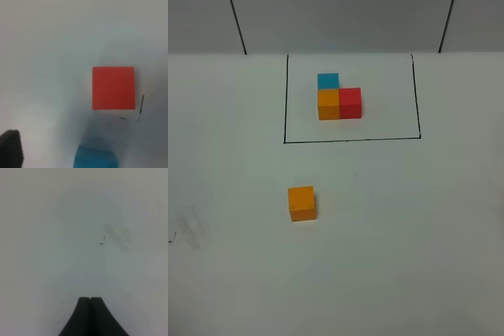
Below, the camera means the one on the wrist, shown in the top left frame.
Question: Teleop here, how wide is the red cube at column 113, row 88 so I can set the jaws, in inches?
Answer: 1.5

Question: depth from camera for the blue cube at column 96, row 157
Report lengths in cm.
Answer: 19.0

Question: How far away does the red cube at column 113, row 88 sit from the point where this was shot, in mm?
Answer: 194

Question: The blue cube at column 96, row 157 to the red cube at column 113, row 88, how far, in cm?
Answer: 6.3

